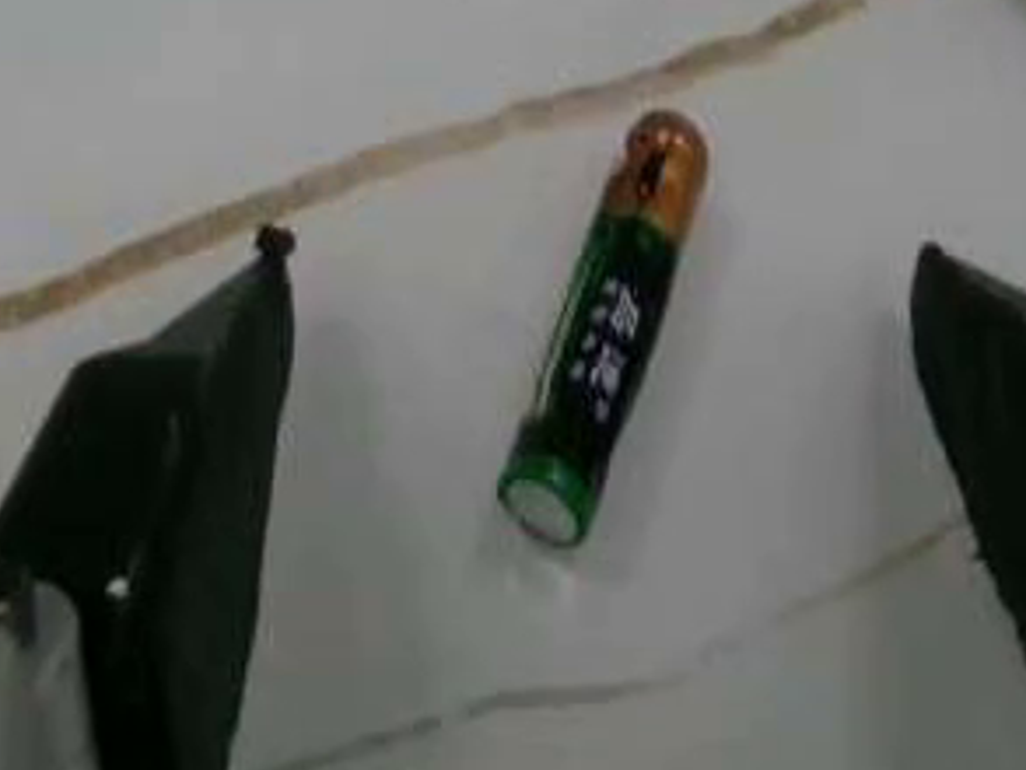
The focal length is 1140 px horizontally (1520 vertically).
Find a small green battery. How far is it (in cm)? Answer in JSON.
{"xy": [597, 365], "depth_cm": 11.9}
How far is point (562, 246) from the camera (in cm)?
13.6
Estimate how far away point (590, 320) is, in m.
0.121
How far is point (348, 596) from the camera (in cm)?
11.6
